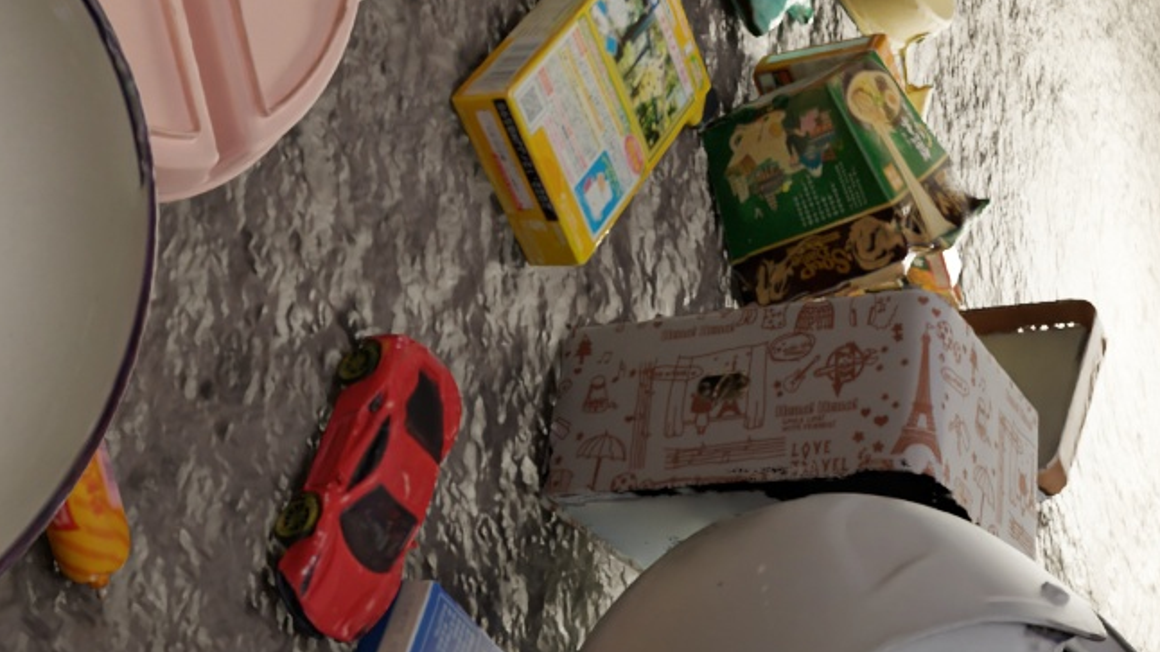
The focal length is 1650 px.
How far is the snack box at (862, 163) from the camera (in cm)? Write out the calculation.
Edge pixels: (738, 302), (987, 199)
Real size: about 14.1 cm
Size in pixels = sqrt((987 - 738)^2 + (302 - 199)^2) = 269 px
Distance from the camera = focal length * real size / size in pixels = 1650 * 14.1 / 269 = 86.5 cm
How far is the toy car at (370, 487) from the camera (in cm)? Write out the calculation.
Edge pixels: (422, 343), (309, 627)
Real size: about 10.4 cm
Size in pixels = sqrt((422 - 309)^2 + (627 - 343)^2) = 306 px
Distance from the camera = focal length * real size / size in pixels = 1650 * 10.4 / 306 = 56.1 cm
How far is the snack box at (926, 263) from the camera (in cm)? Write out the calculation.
Edge pixels: (823, 43), (957, 304)
Real size: about 16.6 cm
Size in pixels = sqrt((957 - 823)^2 + (304 - 43)^2) = 293 px
Distance from the camera = focal length * real size / size in pixels = 1650 * 16.6 / 293 = 93.5 cm
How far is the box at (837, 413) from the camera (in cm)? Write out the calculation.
Edge pixels: (546, 438), (1082, 427)
Real size: about 23.7 cm
Size in pixels = sqrt((1082 - 546)^2 + (438 - 427)^2) = 536 px
Distance from the camera = focal length * real size / size in pixels = 1650 * 23.7 / 536 = 73.0 cm
